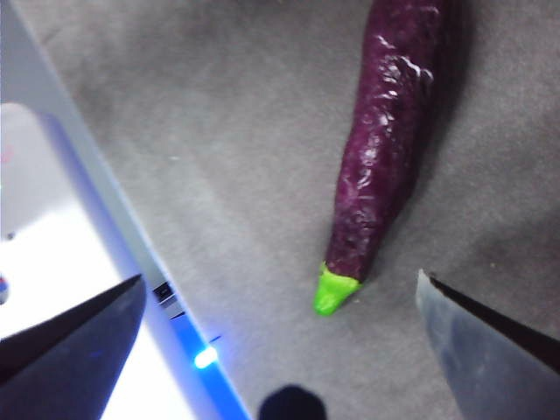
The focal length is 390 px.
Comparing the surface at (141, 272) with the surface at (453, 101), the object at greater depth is the surface at (141, 272).
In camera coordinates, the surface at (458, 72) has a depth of 7.7 inches.
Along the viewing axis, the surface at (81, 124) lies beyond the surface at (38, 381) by 6.8 inches.
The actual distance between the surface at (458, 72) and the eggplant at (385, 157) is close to 2.5 inches.
